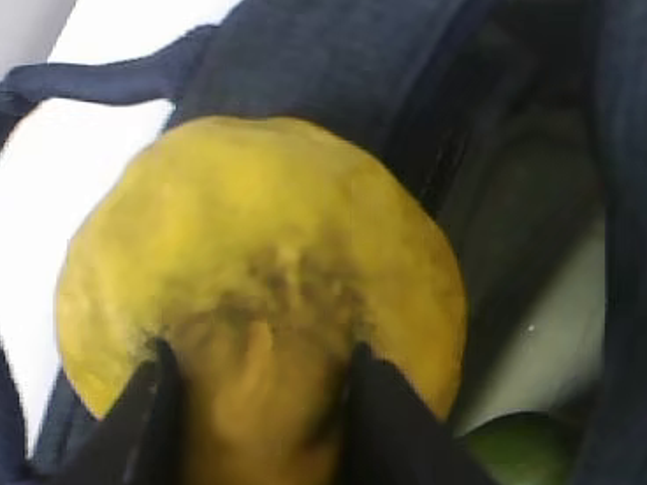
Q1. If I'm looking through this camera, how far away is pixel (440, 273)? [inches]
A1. Looks like 5.5in.

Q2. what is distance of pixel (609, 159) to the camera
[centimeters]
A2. Its depth is about 20.3cm.

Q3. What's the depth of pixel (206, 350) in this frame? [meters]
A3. Depth: 0.110m.

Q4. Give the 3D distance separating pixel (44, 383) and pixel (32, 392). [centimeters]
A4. I'd say 1.6cm.

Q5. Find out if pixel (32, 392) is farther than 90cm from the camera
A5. No

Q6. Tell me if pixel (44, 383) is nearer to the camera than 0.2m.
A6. No

